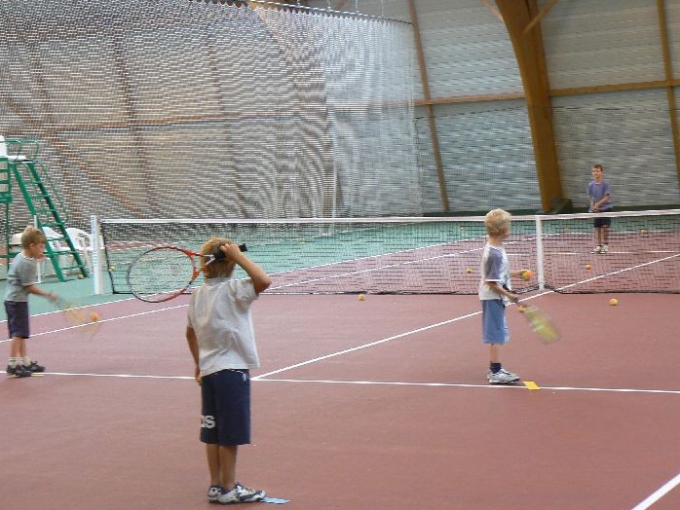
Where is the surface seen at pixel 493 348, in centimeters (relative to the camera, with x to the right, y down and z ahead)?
(109, 67, 807)

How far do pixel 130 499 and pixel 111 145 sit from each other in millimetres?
15127

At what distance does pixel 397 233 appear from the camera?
2590cm

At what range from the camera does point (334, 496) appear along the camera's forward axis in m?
5.37

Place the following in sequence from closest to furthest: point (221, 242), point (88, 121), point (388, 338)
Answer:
point (221, 242) → point (388, 338) → point (88, 121)

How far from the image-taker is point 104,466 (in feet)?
20.3

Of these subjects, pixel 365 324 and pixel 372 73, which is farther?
pixel 372 73

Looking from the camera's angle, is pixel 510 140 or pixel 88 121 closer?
pixel 88 121

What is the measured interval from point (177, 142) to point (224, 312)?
15906 millimetres

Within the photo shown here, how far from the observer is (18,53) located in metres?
18.2

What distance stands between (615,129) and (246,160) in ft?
29.4

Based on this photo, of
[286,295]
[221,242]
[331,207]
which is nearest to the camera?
[221,242]

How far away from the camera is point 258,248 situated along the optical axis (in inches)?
877

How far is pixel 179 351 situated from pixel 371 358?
6.36 ft

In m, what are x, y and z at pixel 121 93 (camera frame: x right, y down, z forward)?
(-3.87, -2.85, 20.02)

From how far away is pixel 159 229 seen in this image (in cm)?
2164

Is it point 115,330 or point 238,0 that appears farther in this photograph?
point 238,0

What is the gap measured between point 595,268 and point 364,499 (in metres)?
11.4

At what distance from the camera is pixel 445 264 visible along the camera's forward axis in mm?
18057

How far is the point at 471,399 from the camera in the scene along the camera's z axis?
7.48m

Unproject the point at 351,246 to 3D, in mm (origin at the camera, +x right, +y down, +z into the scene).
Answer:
(221, -163, 22346)

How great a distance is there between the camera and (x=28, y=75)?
18514mm

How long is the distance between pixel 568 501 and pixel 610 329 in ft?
18.0
